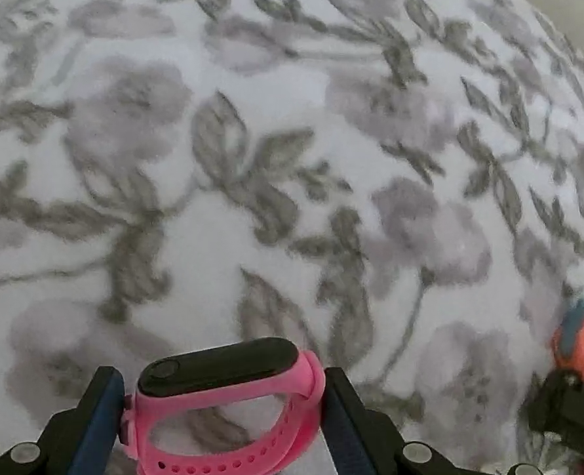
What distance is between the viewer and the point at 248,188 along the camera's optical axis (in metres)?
0.168

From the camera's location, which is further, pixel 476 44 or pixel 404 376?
pixel 476 44

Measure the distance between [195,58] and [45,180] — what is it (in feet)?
0.316

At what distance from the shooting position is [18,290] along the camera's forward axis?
13.3 cm

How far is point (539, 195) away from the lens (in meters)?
0.207

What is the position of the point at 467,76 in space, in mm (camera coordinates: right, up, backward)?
(116, 103, -228)

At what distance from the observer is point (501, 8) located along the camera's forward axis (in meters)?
0.281

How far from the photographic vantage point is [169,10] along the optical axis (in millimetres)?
200

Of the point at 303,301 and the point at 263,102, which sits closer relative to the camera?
the point at 303,301

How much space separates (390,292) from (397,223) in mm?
32

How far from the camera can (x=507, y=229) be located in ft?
0.630

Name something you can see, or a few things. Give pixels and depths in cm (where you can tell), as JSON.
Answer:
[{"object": "floral cloth", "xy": [153, 150], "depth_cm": 16.6}, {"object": "pink watch", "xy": [225, 413]}]

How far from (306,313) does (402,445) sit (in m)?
0.083

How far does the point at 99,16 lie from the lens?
0.627ft

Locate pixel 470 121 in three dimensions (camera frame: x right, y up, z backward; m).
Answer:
(0.106, 0.068, -0.212)

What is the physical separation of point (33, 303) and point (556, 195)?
0.282 meters

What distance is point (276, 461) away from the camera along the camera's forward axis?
0.108m

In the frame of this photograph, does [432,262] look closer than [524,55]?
Yes
